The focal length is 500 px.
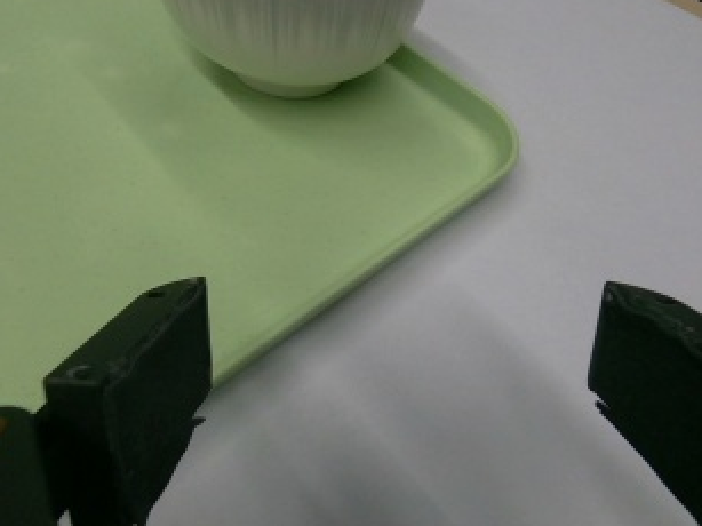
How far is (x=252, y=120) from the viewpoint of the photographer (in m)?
0.212

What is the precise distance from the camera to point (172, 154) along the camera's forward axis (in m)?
0.194

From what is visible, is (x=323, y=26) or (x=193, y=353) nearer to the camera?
(x=193, y=353)

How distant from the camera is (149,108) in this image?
8.17 inches

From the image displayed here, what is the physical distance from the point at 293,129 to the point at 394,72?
69 mm

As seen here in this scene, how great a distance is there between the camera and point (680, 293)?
0.637 feet

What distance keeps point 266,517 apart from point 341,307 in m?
0.069

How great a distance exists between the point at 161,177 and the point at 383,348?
10.4cm

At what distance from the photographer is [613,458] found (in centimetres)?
15.1

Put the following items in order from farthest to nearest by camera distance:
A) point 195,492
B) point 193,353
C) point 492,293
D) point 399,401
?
point 492,293, point 399,401, point 195,492, point 193,353

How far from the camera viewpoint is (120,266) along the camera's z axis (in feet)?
0.534

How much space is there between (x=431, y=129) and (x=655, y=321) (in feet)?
0.533

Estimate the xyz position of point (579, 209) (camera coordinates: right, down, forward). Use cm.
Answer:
(9.9, -2.3, 21.5)

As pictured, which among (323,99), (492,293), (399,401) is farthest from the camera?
(323,99)

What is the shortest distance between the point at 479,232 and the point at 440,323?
0.157ft

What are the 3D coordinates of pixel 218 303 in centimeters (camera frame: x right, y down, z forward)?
(-4.3, 1.3, 16.1)

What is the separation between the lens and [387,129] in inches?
8.72

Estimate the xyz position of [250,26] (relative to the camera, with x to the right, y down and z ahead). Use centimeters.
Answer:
(-3.7, -8.7, 18.2)

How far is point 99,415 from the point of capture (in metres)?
0.066

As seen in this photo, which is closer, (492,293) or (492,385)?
(492,385)

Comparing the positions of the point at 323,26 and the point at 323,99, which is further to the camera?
the point at 323,99

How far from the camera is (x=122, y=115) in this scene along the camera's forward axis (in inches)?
7.99

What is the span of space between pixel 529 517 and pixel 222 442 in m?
0.088
